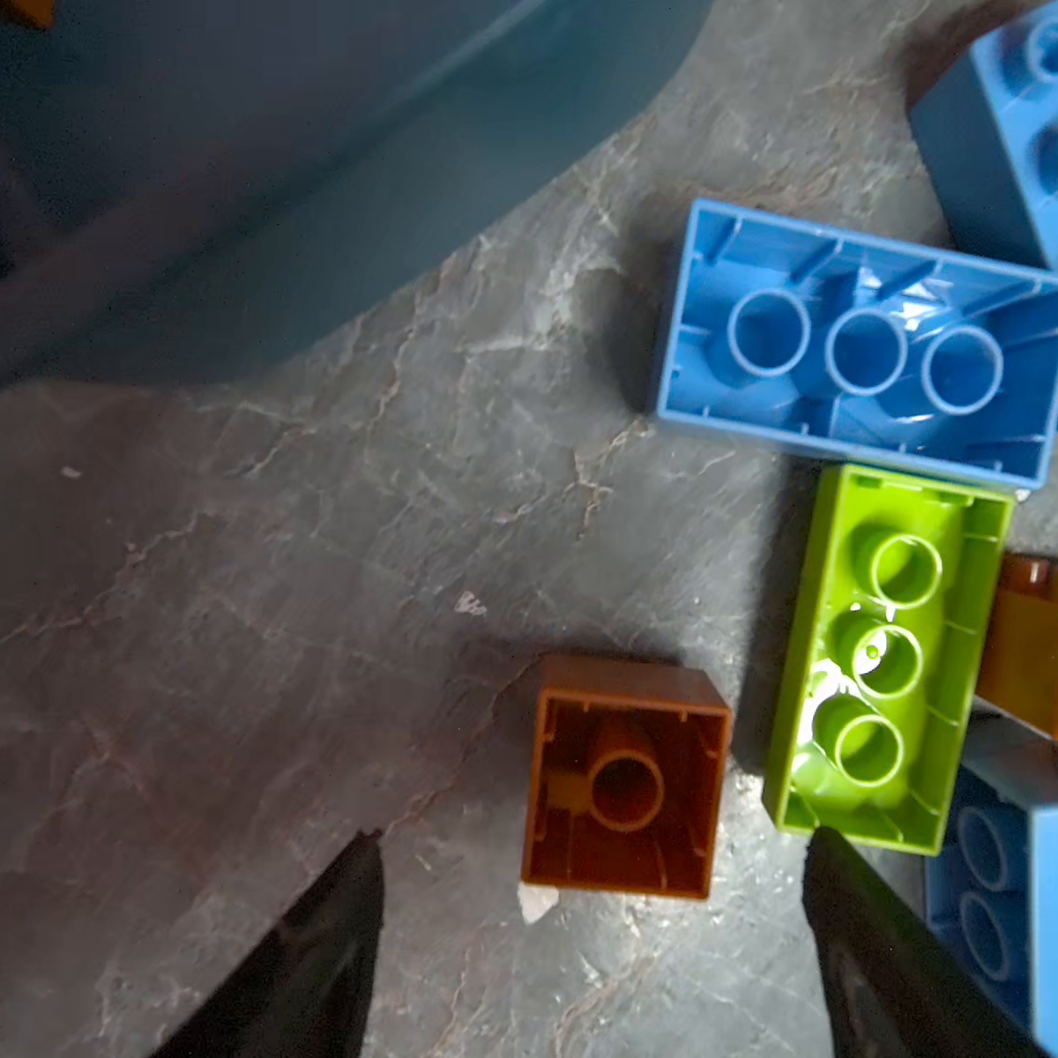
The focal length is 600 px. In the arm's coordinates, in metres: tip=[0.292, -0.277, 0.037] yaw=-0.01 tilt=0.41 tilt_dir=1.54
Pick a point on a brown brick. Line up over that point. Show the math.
Brown brick: pixel (626, 778)
Where the gripper would land: (589, 841)
Offset right in the image ≈ 0.007 m
Offset up in the image ≈ 0.008 m
Image right, in the arm's axes = (cos(yaw), sin(yaw)) = (cos(-0.01), sin(-0.01)) = (1.000, -0.010)
Image up, in the arm's axes = (-sin(yaw), cos(yaw)) = (0.010, 1.000)
Move = offset right · image right + offset up · image up = 0.007 · (1.000, -0.010) + 0.008 · (0.010, 1.000) = (0.007, 0.008) m
Target = tip + move = (0.292, -0.277) + (0.007, 0.008) = (0.299, -0.269) m
Distance to move = √(0.007² + 0.008²) = 0.011 m
Lined up to begin with (within 0.02 m)? 0.011 < 0.02, so yes
